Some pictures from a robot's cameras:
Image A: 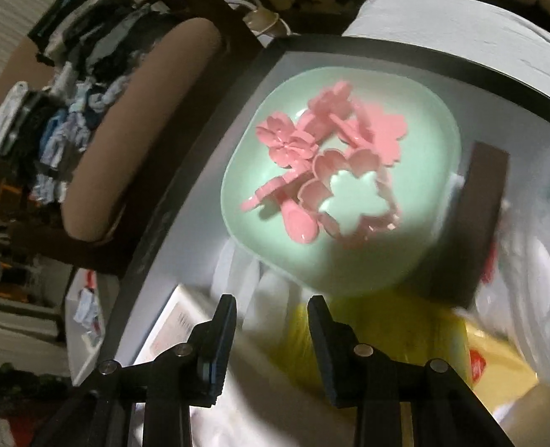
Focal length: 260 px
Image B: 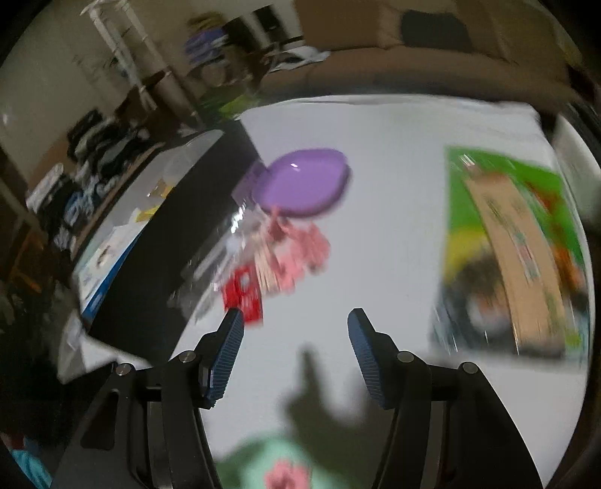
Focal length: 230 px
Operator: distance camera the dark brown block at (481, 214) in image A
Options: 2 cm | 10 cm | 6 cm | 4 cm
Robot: 10 cm
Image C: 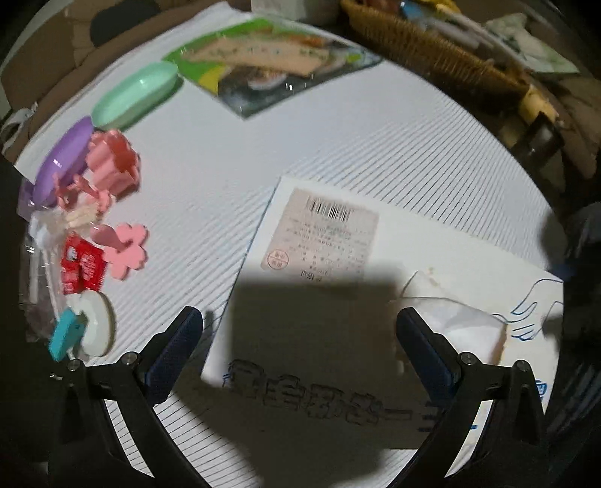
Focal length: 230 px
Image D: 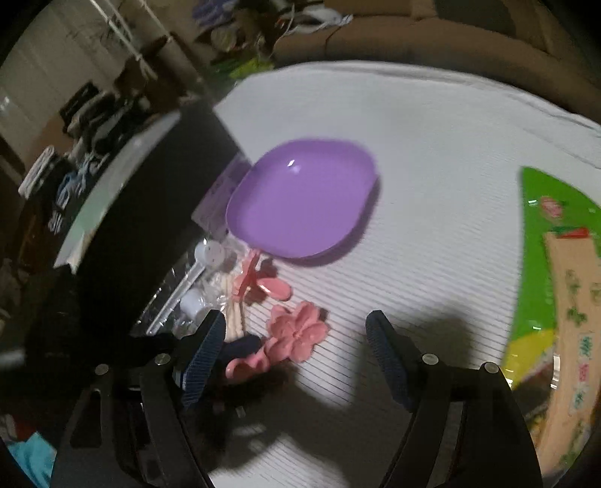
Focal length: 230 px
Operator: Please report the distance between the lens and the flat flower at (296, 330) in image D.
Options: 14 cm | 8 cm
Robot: 14 cm
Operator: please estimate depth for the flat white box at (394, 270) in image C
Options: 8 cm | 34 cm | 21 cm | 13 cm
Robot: 13 cm
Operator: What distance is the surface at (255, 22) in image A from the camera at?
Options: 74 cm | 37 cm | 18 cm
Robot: 74 cm
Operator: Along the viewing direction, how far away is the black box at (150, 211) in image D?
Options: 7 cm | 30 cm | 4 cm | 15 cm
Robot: 15 cm
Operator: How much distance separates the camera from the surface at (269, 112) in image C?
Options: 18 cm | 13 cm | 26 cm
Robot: 18 cm
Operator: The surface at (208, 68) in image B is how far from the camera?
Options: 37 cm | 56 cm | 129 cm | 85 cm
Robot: 129 cm
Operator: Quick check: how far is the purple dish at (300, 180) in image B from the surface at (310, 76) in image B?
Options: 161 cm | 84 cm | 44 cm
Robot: 84 cm
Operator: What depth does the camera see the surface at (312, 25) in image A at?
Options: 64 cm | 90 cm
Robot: 90 cm
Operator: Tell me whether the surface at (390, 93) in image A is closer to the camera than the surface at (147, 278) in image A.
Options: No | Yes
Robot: Yes
